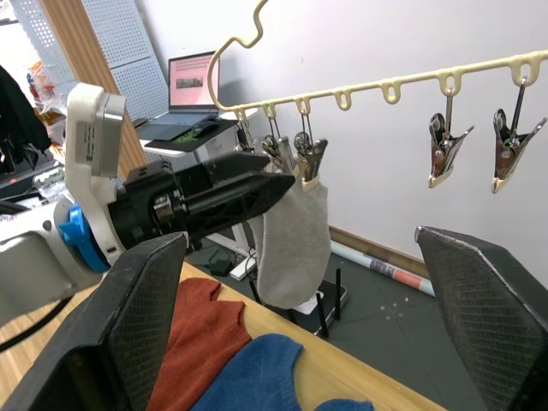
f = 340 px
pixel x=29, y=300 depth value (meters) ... 0.200
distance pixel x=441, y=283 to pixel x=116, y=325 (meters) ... 0.082
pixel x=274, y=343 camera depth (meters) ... 0.357
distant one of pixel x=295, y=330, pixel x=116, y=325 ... pixel x=295, y=330
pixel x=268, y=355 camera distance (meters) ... 0.348
